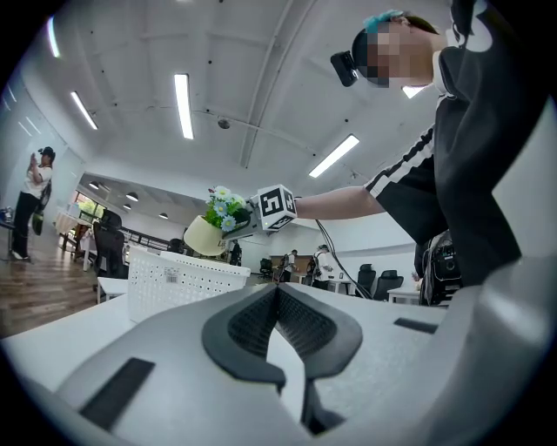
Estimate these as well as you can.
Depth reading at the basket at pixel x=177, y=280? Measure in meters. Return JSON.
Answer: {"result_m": 0.25}
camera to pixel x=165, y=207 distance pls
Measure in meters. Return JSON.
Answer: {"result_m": 5.26}
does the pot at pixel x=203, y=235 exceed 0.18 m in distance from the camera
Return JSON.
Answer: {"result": true}
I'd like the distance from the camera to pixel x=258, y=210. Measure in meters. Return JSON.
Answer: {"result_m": 0.32}
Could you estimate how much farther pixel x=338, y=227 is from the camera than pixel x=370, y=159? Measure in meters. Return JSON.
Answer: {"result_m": 1.04}
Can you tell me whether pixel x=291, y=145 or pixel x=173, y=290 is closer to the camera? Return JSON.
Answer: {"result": "pixel x=173, y=290"}
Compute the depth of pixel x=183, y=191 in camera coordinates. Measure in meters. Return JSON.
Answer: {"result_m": 2.79}
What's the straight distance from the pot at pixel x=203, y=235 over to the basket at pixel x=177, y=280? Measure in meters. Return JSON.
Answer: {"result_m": 0.12}
